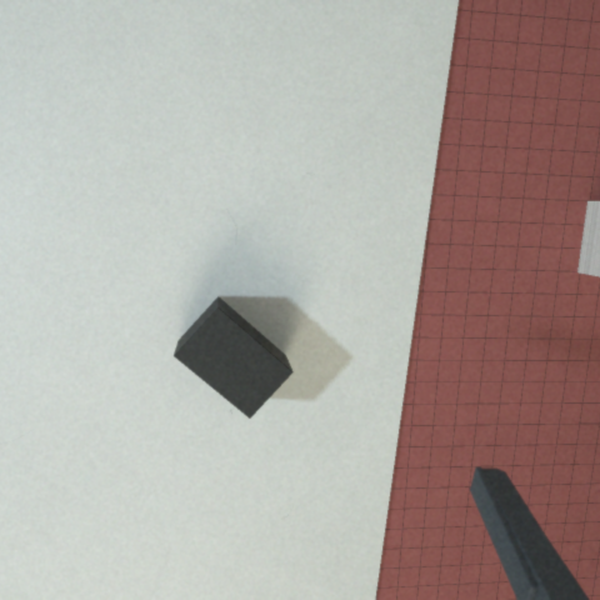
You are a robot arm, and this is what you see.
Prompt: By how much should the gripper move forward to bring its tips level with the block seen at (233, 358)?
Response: About 4.7in, forward only.

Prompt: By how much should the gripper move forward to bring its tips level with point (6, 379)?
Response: About 5.2in, forward only.

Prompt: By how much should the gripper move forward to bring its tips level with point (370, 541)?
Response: About 4.6in, forward only.

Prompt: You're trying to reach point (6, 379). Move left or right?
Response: Pretty sure it's left.

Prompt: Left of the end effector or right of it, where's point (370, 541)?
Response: My answer: right.

